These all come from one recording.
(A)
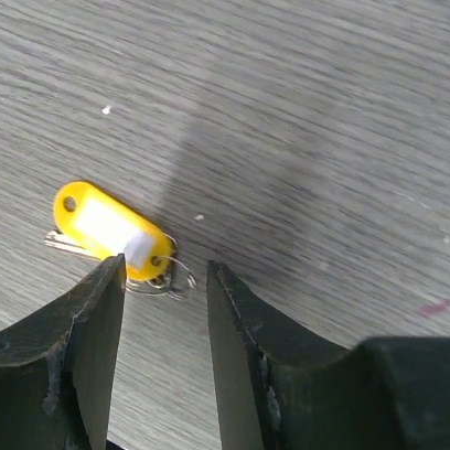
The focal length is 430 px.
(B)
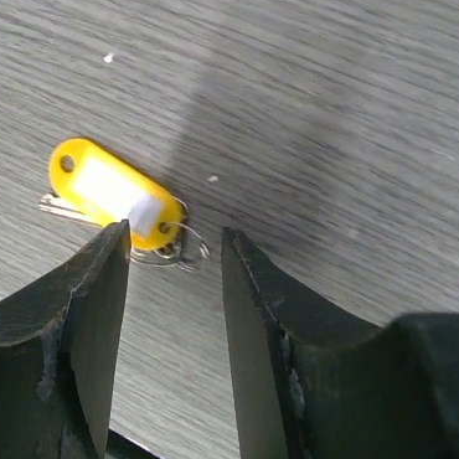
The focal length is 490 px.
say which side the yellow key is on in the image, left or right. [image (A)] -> Left
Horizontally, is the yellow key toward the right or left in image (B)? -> Left
